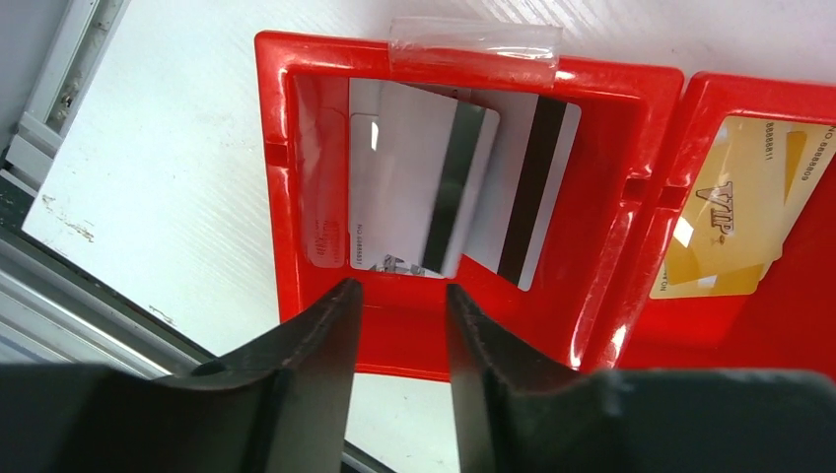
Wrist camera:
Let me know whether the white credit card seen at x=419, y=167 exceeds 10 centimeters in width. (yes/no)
no

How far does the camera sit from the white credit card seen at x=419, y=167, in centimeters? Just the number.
20.6

